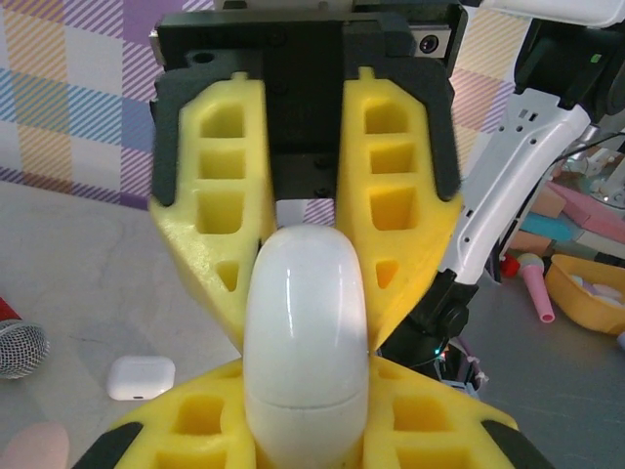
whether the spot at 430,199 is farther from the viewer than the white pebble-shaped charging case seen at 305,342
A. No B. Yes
B. Yes
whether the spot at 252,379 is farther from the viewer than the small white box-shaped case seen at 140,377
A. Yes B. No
B. No
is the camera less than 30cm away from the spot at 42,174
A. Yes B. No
B. No
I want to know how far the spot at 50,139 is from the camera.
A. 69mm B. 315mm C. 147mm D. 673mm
D. 673mm
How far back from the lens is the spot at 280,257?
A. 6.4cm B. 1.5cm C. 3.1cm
A. 6.4cm
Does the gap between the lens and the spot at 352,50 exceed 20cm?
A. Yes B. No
B. No
